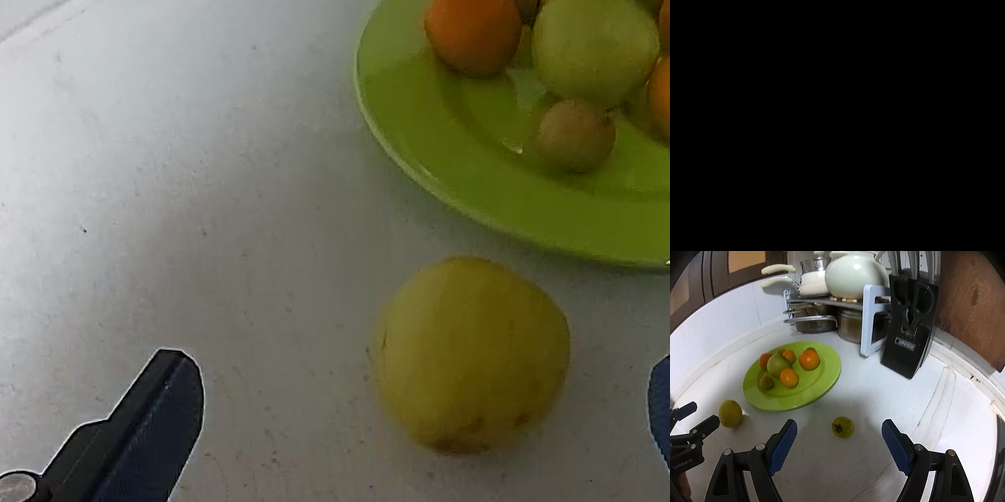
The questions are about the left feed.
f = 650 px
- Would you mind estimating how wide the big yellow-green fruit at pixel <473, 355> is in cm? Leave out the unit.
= 4.7
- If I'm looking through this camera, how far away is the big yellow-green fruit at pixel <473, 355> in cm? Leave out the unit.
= 14.1
